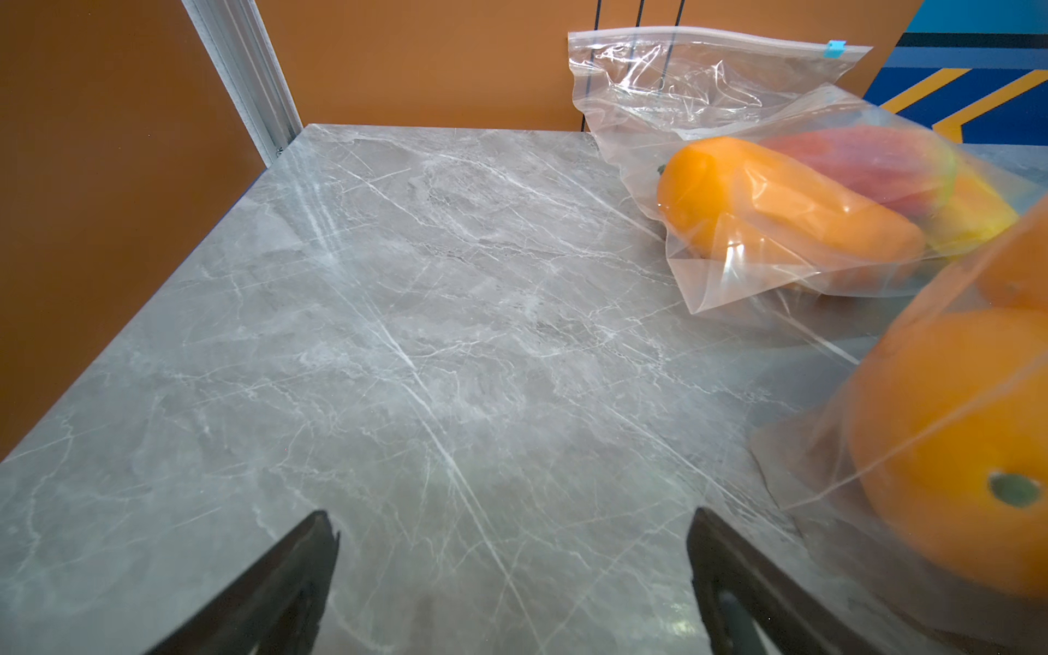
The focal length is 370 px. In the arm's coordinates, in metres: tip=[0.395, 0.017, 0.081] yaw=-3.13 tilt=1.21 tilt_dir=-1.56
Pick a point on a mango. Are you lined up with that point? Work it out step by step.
Mango: at (862, 165)
Going straight down, the gripper lands at: (511, 580)
Gap right in the picture ~ 0.213 m
Gap up in the picture ~ 0.191 m
Picture right, in the arm's axes = (cos(yaw), sin(yaw)) = (cos(-3.13), sin(-3.13)) = (-1.000, -0.012)
Picture up, in the arm's axes = (-sin(yaw), cos(yaw)) = (0.012, -1.000)
Move = gap right * picture right + gap up * picture up = 0.213 * (-1.000, -0.012) + 0.191 * (0.012, -1.000) = (-0.211, -0.194) m
Goal = tip + move = (0.395, 0.017) + (-0.211, -0.194) = (0.184, -0.177) m
Distance to move = sqrt((-0.211)**2 + (-0.194)**2) = 0.287 m
Lined up (within 0.02 m)? 0.287 >= 0.02, so no
